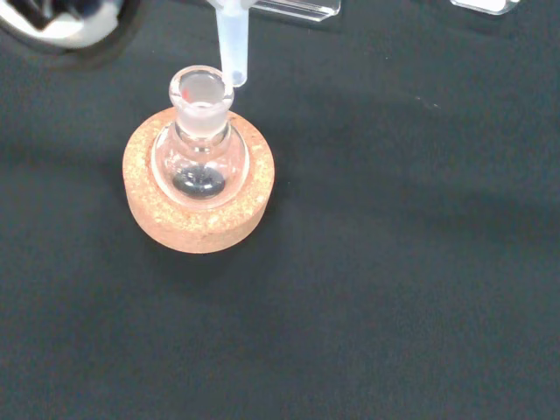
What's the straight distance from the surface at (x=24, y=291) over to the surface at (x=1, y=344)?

approximately 2.6 centimetres

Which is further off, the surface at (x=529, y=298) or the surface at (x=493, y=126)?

the surface at (x=493, y=126)

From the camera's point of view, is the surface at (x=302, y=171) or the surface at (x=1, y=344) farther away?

the surface at (x=302, y=171)

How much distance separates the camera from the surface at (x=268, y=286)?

approximately 28.9 centimetres

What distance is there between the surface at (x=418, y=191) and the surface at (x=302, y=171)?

approximately 7.4 centimetres

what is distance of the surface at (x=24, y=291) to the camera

approximately 26.6 centimetres

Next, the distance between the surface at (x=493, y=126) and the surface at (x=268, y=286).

approximately 19.6 centimetres

